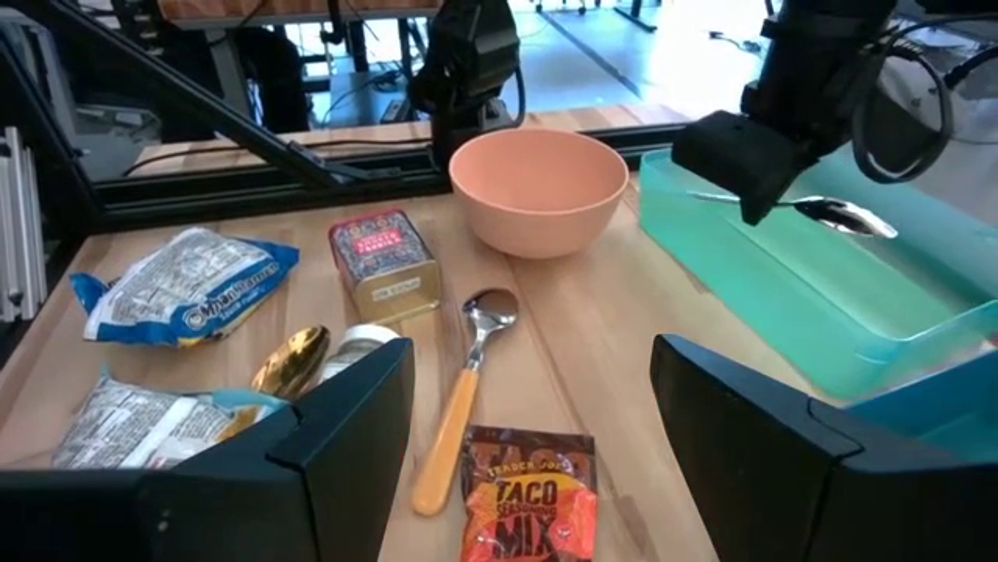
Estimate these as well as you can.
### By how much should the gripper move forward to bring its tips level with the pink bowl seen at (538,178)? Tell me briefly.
Around 39.7 centimetres to go.

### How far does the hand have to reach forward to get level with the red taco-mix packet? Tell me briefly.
That'd be 13.8 centimetres.

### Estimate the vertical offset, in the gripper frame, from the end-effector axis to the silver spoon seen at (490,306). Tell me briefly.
Move the gripper 10.3 centimetres down.

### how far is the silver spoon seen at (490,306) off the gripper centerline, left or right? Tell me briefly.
1.7 centimetres left or so.

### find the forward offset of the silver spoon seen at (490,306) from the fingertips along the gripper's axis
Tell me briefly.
26.4 centimetres along the approach axis.

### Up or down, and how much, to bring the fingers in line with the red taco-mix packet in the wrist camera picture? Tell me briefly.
14.9 centimetres down in the wrist view.

